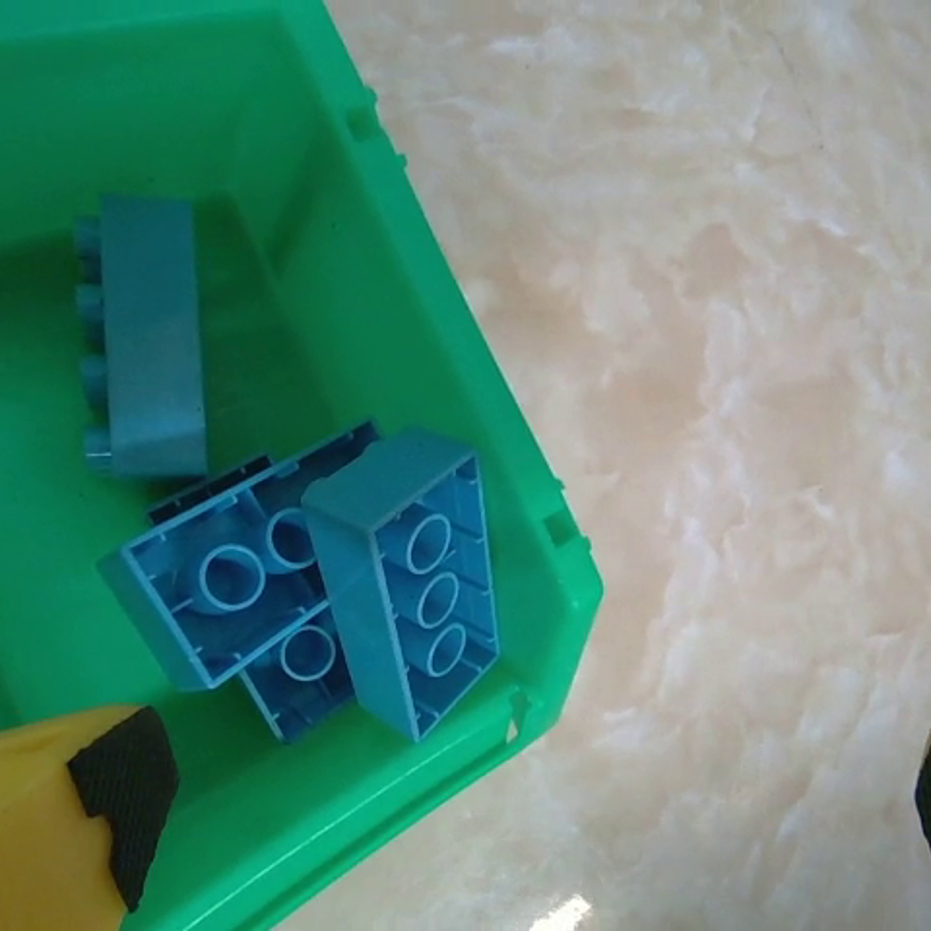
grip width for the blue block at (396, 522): 3.4 centimetres.
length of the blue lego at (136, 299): 6.1 centimetres.
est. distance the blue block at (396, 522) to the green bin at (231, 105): 10.4 centimetres.
